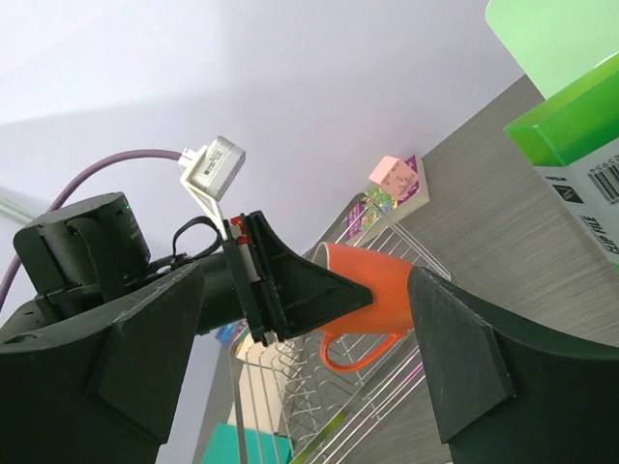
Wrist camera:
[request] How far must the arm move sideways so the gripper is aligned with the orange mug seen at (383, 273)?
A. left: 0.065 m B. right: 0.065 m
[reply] B
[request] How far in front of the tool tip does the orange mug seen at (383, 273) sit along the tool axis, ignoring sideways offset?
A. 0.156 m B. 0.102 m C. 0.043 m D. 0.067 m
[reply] B
